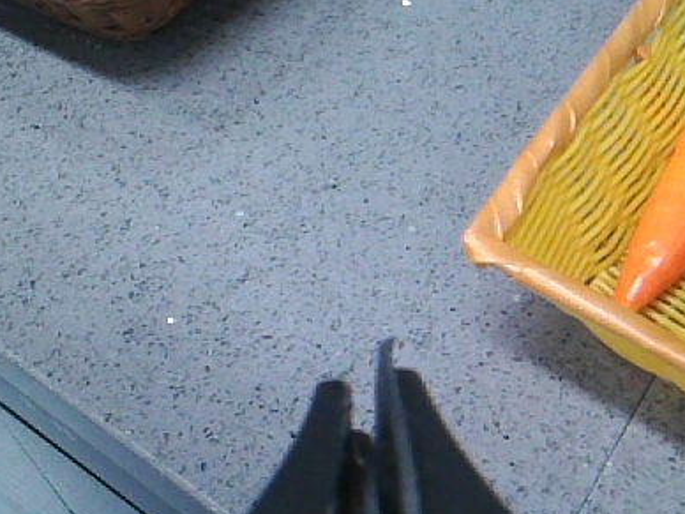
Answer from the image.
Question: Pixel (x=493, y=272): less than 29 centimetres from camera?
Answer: no

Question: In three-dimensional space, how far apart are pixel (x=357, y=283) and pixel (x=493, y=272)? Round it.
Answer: 6 centimetres

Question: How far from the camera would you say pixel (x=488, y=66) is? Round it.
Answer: 46 centimetres

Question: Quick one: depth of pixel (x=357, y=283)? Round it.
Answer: 38 centimetres

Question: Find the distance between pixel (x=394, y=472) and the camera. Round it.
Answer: 9 centimetres

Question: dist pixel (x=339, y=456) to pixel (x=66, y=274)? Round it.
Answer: 32 centimetres

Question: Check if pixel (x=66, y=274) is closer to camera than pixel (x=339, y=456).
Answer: no

